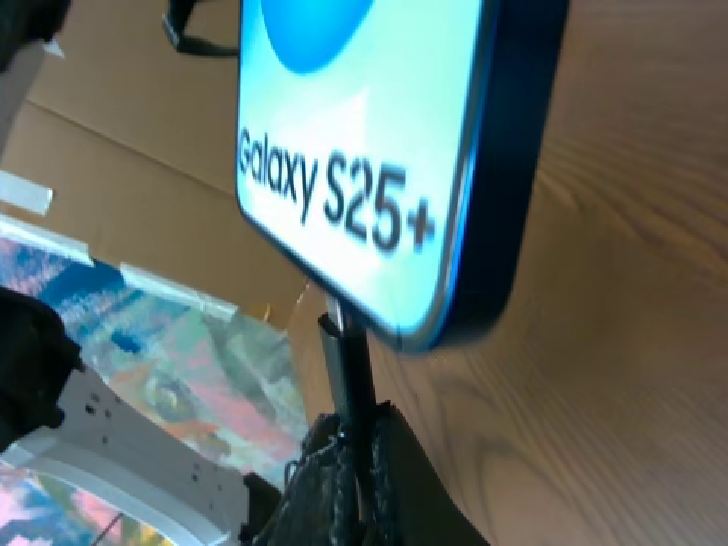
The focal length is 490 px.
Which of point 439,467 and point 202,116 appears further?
point 202,116

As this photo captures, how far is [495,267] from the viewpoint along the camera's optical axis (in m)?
0.041

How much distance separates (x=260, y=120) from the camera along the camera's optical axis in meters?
0.081

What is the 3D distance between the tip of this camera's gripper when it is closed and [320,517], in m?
0.035

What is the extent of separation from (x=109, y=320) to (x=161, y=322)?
0.307 feet

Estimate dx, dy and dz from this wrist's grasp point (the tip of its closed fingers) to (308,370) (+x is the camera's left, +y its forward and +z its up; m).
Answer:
(0.088, 0.713, -0.126)

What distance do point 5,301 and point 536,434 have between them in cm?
39.0

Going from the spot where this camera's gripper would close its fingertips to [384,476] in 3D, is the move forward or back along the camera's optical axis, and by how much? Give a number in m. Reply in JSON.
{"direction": "back", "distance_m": 0.027}

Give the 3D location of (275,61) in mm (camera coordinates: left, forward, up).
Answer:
(13, 74, 32)

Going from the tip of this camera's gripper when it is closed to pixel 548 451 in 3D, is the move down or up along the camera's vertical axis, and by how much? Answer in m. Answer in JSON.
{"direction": "down", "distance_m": 0.099}

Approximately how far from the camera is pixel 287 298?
0.981m

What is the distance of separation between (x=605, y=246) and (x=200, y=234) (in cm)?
69.8

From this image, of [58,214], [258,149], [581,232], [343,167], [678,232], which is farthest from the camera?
[58,214]

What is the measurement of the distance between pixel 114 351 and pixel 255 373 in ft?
0.921

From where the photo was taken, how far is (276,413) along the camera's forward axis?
107.3cm

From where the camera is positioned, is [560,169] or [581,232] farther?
[560,169]

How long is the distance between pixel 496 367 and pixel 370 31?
1.427 ft

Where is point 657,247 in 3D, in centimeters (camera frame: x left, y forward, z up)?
(-21.2, 36.2, 1.8)

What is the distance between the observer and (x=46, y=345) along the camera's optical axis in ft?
1.046

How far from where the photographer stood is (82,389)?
0.340m

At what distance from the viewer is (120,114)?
78.7 cm

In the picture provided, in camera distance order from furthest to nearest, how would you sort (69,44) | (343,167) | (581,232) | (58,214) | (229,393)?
(229,393), (58,214), (69,44), (581,232), (343,167)

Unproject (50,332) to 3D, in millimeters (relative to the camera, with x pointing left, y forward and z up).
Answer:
(212, 324, -41)

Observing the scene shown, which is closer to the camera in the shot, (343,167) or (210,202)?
(343,167)

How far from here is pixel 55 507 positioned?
103.3 cm

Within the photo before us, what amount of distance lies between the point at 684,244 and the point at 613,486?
0.170 meters

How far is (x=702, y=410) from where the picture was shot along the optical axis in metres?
0.295
